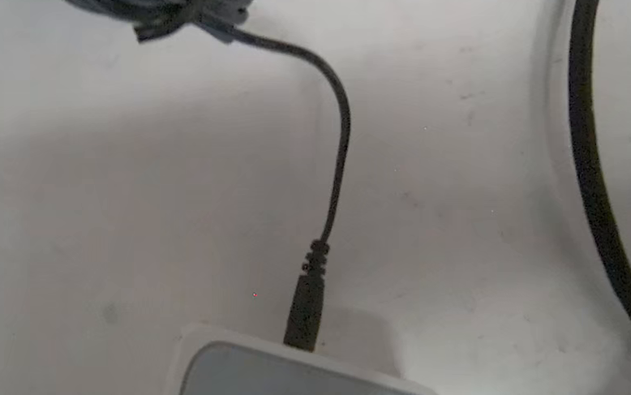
Which is at a greater distance from the camera, the surface at (337,30) or the surface at (11,334)? -> the surface at (337,30)
Which is at a greater distance from the camera, the surface at (518,14) or the surface at (311,374)? -> the surface at (518,14)
Which is at a greater distance from the camera, the surface at (354,51) or the surface at (139,213)? -> the surface at (354,51)
Give me the range from the camera to the surface at (596,62). (Unit: inches) -> approximately 7.7 inches
Between the surface at (139,213) and the surface at (518,14), what's the distance? (Unit: inches) -> approximately 5.4 inches
The surface at (337,30) and the surface at (354,51): distance? (Unit: inches) -> approximately 0.3 inches
